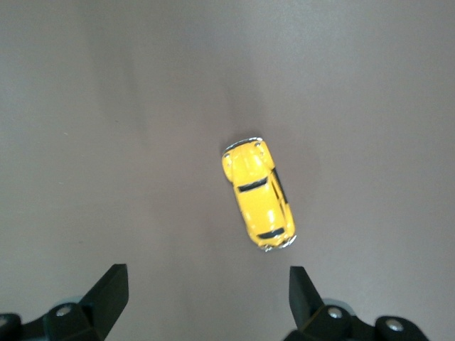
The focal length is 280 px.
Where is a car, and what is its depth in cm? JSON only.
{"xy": [260, 196], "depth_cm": 24.4}
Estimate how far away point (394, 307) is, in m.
0.278
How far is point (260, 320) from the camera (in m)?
0.302
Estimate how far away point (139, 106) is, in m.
0.283
